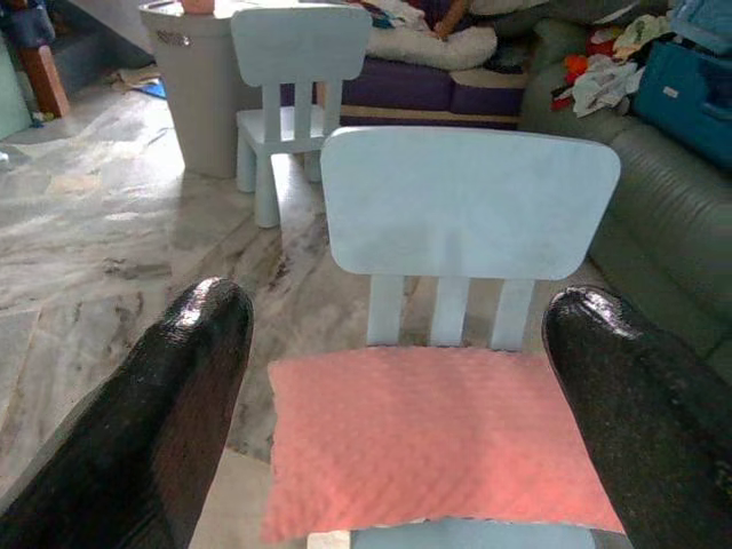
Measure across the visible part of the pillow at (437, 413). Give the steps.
Actual span ≈ 21.2 cm
Endpoints: (436, 348), (441, 515)
Span in the image = √((441 - 436)² + (515 - 348)²) = 167 px
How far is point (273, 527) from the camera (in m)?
0.489
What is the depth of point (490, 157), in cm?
54.9
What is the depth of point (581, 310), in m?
0.089
